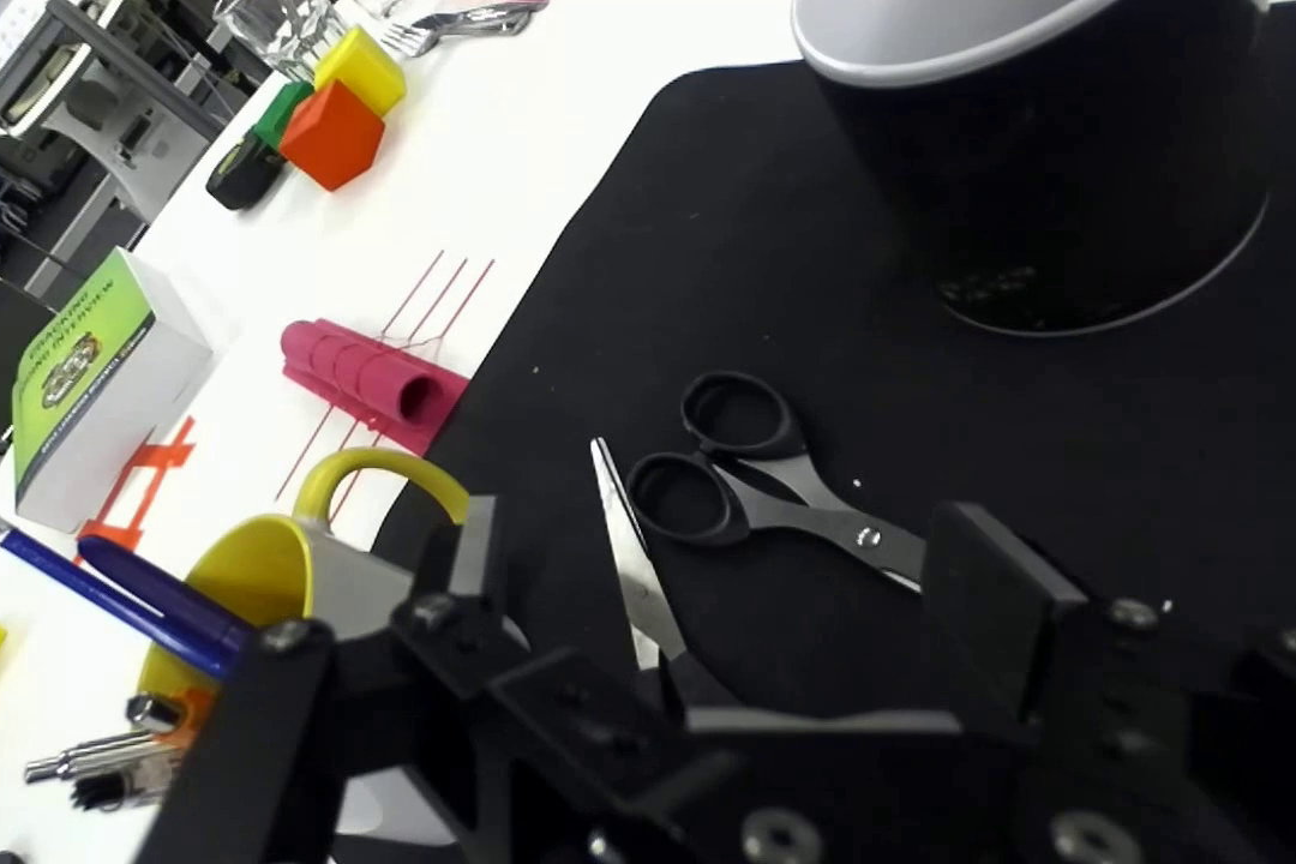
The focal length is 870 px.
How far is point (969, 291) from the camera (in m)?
0.241
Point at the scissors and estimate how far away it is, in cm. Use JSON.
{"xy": [733, 400], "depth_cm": 29.8}
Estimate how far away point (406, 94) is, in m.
0.665
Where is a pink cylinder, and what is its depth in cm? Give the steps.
Pixel: (365, 367)
Edge pixels: (348, 395), (375, 341)
Span in the image = √((375 − 348)² + (395 − 341)²) = 60 px
True span ≈ 3.0 cm
Depth = focal length × true span ÷ span in the image = 870 × 3.0 ÷ 60 = 43.5 cm
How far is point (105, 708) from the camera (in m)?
0.479
